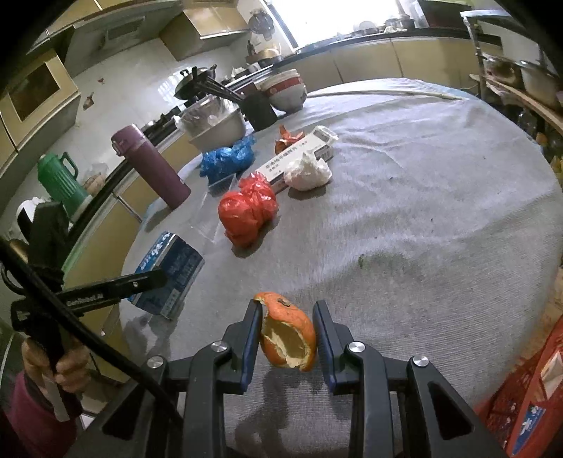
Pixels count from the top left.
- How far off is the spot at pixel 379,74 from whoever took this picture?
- 967mm
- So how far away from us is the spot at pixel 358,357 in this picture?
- 72mm
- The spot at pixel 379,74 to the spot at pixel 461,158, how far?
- 1367mm
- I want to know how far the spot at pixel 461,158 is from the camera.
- 168mm
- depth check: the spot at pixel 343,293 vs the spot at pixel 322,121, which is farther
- The spot at pixel 322,121
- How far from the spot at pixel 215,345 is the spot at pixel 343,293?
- 100mm
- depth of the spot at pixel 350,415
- 96mm
